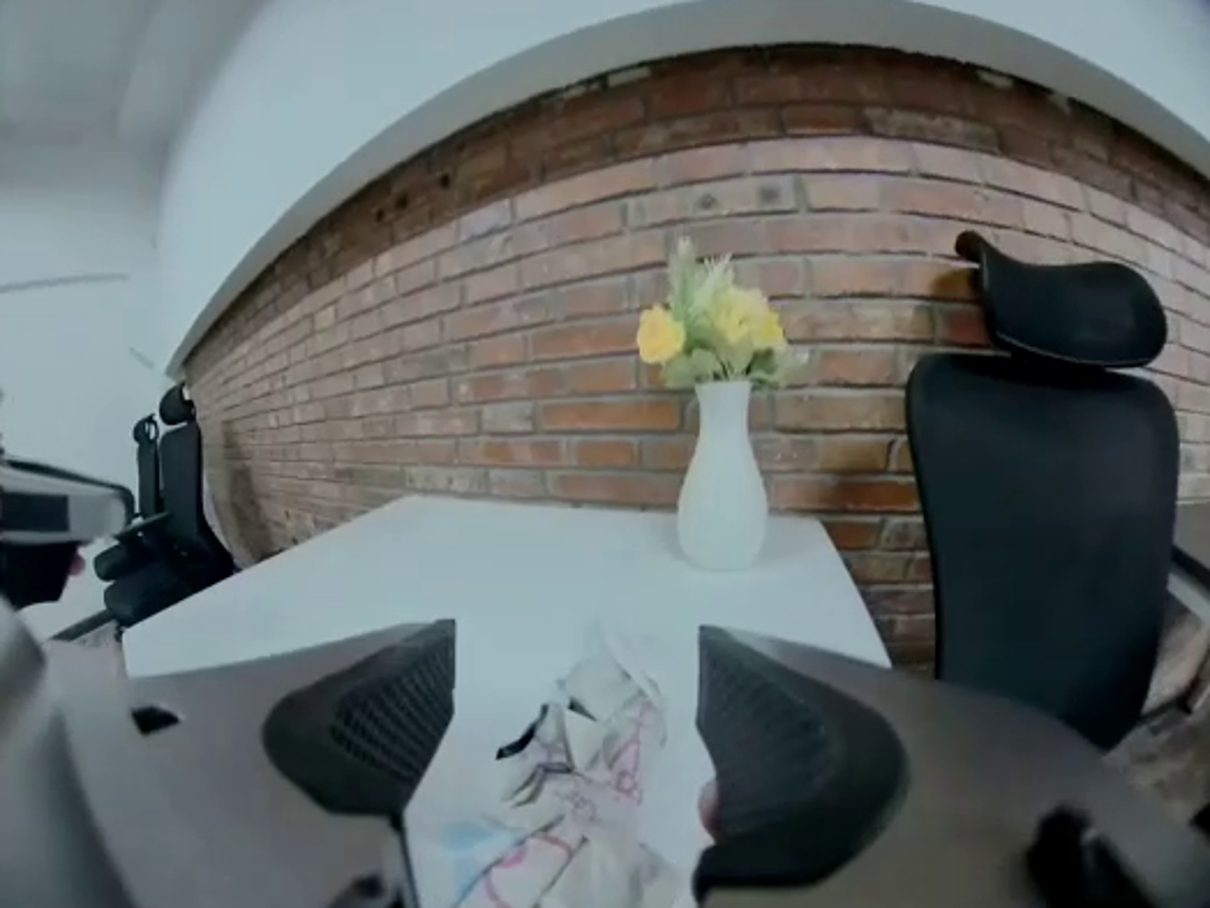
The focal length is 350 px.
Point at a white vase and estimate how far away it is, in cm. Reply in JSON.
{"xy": [721, 500], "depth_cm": 35.9}
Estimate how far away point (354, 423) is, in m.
0.826
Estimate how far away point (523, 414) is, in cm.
61.1
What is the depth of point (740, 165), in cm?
37.6
